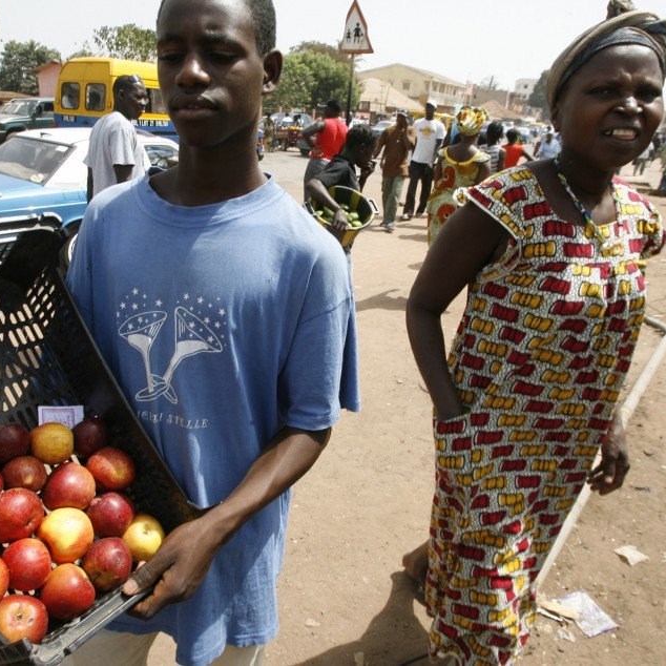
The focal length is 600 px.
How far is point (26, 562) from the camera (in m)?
1.20
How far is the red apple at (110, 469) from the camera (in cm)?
137.8
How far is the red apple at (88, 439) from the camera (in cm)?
140.2
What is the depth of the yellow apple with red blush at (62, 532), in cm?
127.6
